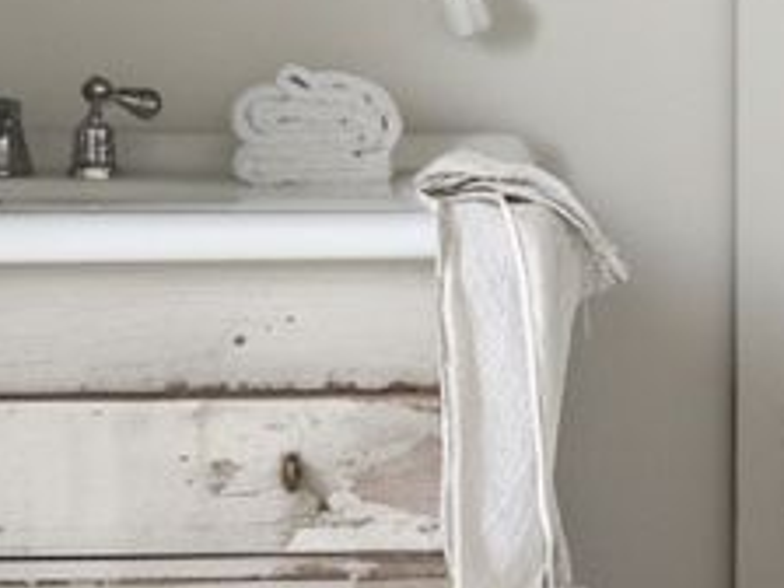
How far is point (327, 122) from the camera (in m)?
3.299
